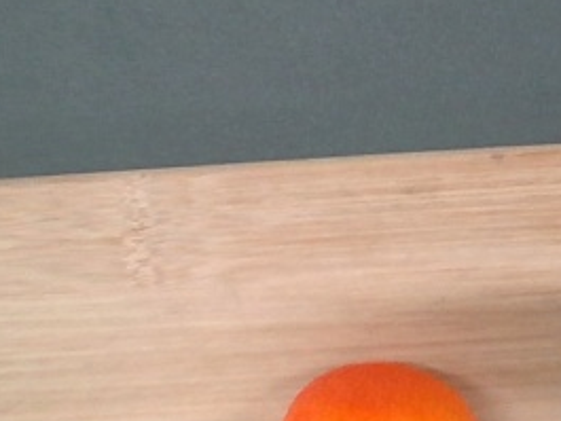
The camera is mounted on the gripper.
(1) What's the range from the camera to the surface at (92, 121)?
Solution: It's about 27 centimeters away.
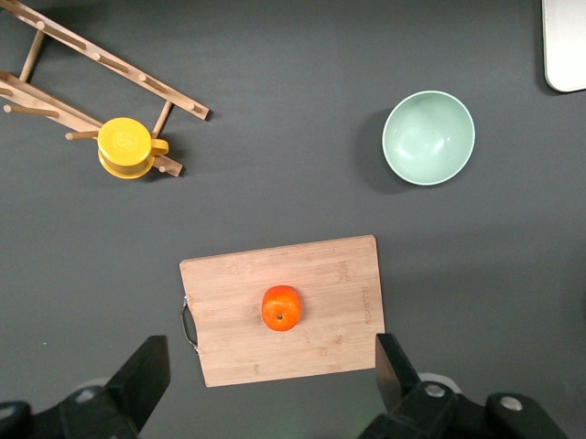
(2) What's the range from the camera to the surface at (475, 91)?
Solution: It's about 55 centimeters away.
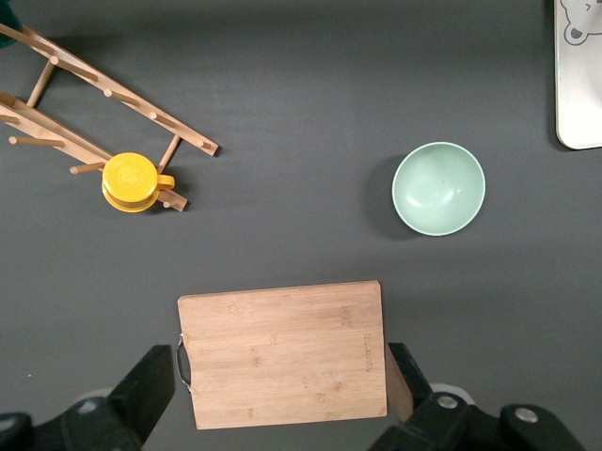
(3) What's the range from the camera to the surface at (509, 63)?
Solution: It's about 55 centimeters away.
